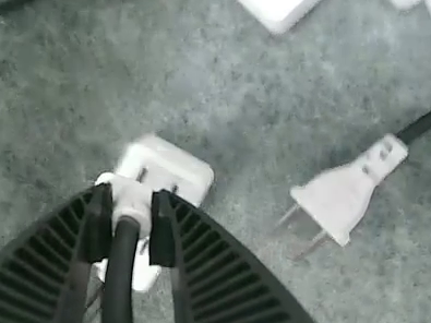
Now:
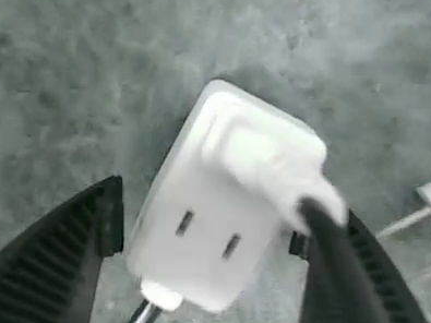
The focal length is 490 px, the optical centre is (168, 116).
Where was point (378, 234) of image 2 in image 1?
[275, 233]
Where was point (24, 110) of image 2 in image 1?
[27, 195]
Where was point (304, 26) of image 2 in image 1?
[186, 105]
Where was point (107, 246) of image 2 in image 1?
on the gripper
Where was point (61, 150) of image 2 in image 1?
hidden
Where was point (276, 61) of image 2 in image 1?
[174, 130]
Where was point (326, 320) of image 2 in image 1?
on the gripper
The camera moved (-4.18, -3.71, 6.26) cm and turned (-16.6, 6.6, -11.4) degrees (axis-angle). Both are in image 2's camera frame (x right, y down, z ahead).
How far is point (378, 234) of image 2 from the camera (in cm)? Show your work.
Match in image 1: (275, 233)
Lens distortion: small
With the camera's turn undone = (275, 233) rotated by (16.6, -6.6, 11.4) degrees = (205, 101)
Disparity in x = 205 - 378 = -173 px
Pixels from centre = 205 - 168 = 37 px
Depth = (focal length * move right - pixels from centre * move ahead) / disparity = (490 * (-4.18) - 37 * 6.26) / (-173) = (-2048.2 - 231.62) / (-173) = -2279.82 / (-173) = 13.2 cm
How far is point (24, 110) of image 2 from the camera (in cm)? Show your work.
Match in image 1: (27, 195)
Lens distortion: small
With the camera's turn undone = (27, 195) rotated by (16.6, -6.6, 11.4) degrees = (-36, 16)
Disparity in y = 16 - 110 = -94 px
Pixels from centre = 16 - 116 = -100 px
Depth = (focal length * move down - pixels from centre * move ahead) / disparity = (490 * (-3.71) - (-100) * 6.26) / (-94) = (-1817.9 - (-626)) / (-94) = -1191.9 / (-94) = 12.7 cm
